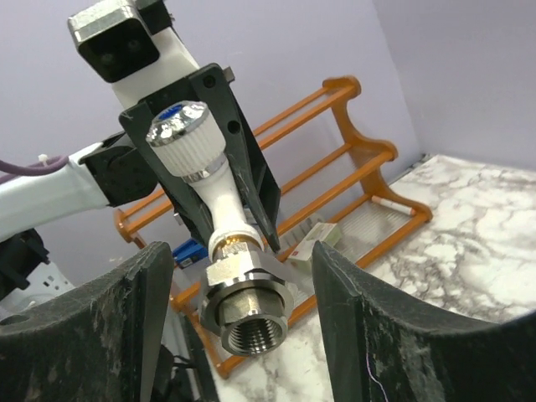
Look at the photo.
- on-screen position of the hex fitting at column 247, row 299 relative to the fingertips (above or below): below
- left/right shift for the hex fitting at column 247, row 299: right by 0.003 meters
